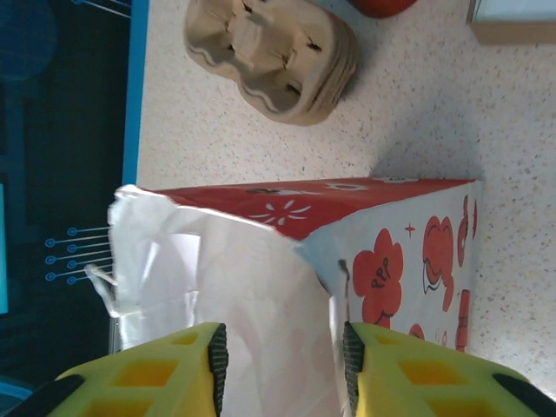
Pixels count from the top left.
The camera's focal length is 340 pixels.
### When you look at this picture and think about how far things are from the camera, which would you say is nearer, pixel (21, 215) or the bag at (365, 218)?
the bag at (365, 218)

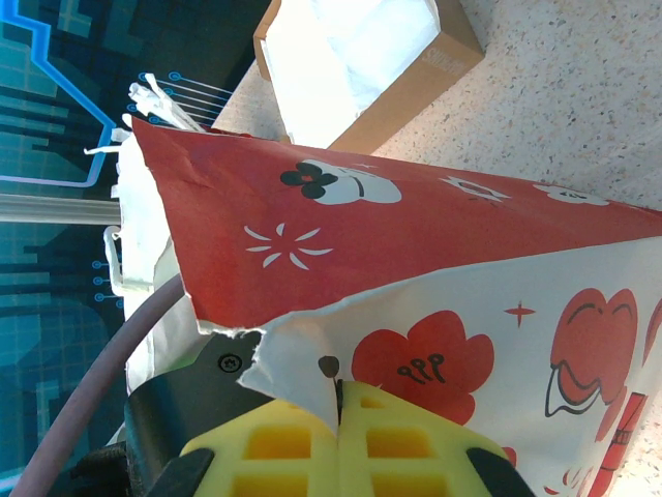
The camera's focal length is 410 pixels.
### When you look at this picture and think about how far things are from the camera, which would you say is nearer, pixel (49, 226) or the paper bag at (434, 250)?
the paper bag at (434, 250)

